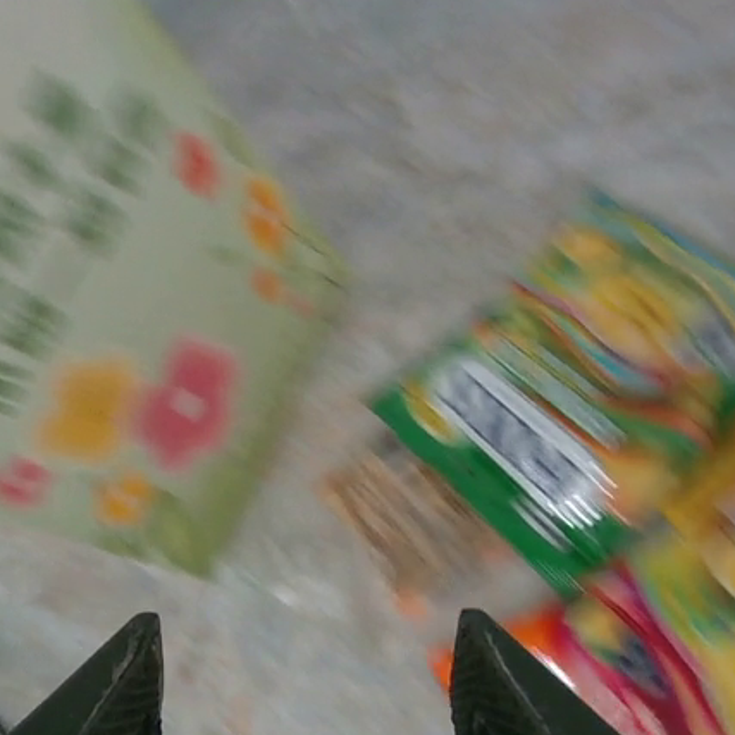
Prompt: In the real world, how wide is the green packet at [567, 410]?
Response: Looks like 15.8 centimetres.

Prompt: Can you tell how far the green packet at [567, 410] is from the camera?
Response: Close to 29.9 centimetres.

